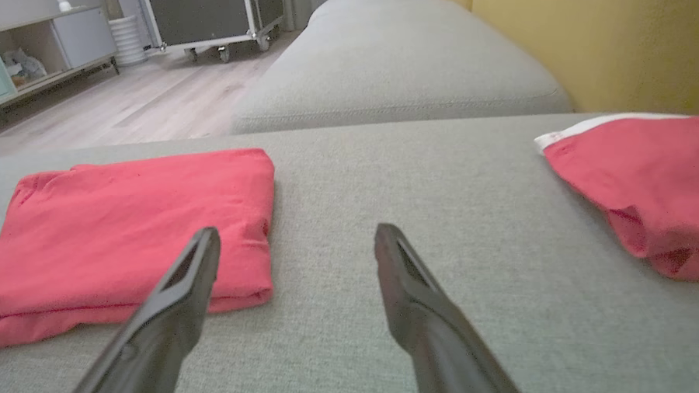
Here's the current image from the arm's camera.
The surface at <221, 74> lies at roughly 2.33 m from the camera.
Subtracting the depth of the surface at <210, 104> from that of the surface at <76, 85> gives 0.75 m.
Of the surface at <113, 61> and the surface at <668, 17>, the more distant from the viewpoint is the surface at <113, 61>.
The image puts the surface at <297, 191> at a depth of 0.30 m.
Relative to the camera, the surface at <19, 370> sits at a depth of 0.18 m.
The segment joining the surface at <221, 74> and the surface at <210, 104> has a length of 0.58 m.
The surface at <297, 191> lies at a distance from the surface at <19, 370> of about 0.21 m.
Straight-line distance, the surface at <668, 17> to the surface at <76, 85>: 3.25 m.
